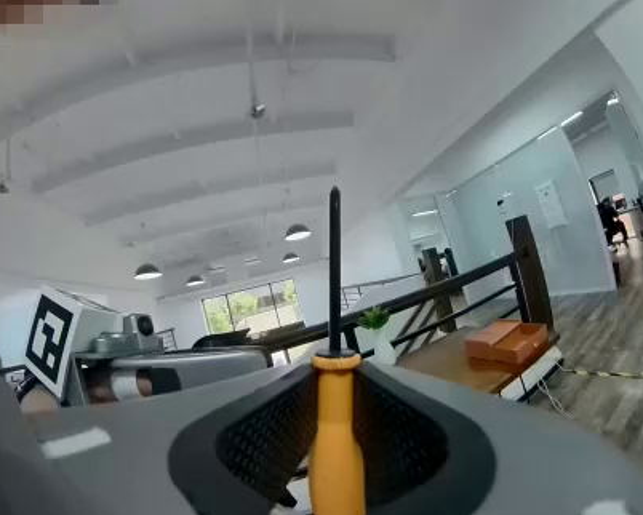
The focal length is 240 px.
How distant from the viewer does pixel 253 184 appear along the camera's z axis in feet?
15.720

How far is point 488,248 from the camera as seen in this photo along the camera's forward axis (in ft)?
13.640

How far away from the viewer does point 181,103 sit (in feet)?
8.329

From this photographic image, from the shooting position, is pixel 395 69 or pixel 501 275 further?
pixel 501 275

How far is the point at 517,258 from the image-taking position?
1.648 meters

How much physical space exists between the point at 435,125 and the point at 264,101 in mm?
2240

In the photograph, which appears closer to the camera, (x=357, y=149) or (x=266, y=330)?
(x=357, y=149)

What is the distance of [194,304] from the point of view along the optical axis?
6522 mm

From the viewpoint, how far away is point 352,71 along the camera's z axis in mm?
2674

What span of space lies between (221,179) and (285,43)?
2.859 metres

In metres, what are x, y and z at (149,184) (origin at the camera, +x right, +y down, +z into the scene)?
(-3.104, -1.273, 3.786)

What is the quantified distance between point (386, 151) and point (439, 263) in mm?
1791

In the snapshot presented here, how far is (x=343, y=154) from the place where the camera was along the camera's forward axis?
4.699m

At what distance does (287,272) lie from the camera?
721.8 centimetres

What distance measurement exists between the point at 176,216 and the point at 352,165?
12.939 feet

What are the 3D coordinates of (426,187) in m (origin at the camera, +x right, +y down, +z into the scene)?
(2.190, -1.461, 4.681)

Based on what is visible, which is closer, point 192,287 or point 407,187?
point 407,187

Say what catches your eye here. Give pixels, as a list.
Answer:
- screwdriver (336, 445)
